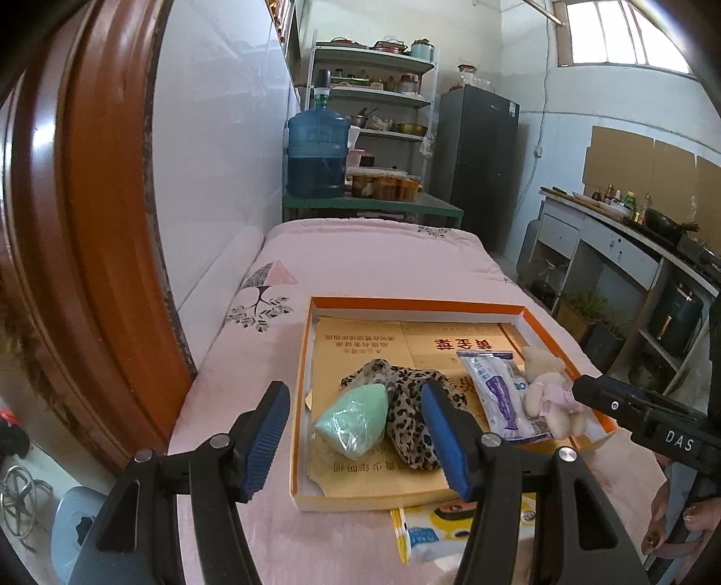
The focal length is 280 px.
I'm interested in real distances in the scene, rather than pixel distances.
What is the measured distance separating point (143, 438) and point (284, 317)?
0.220 meters

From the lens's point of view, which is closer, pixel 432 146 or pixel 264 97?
pixel 264 97

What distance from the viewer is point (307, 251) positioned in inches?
21.10

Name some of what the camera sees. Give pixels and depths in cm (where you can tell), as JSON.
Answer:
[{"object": "water jug", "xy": [317, 157]}, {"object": "orange-rimmed cardboard box", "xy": [307, 359]}, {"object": "leopard-print cloth", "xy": [406, 405], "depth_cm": 19.4}, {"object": "pink dress", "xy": [550, 395], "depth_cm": 19.8}]

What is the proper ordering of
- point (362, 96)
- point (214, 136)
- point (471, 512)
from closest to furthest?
point (471, 512)
point (214, 136)
point (362, 96)

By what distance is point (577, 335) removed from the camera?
1.098m

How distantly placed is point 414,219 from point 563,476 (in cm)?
241.6

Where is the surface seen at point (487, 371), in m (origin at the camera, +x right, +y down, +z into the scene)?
(0.121, 0.053, 0.235)

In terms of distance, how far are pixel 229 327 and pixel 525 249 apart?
6.359 feet

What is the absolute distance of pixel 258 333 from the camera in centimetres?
30.5

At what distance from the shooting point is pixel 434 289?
441 millimetres

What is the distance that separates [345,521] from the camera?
0.483 ft

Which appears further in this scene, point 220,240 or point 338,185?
point 338,185

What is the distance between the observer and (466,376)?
0.868 ft

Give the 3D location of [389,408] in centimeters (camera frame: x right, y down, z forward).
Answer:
(2.3, 7.0, 19.7)

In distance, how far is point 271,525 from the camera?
13.7 centimetres

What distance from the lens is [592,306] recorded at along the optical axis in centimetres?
108.5

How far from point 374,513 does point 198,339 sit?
240 millimetres
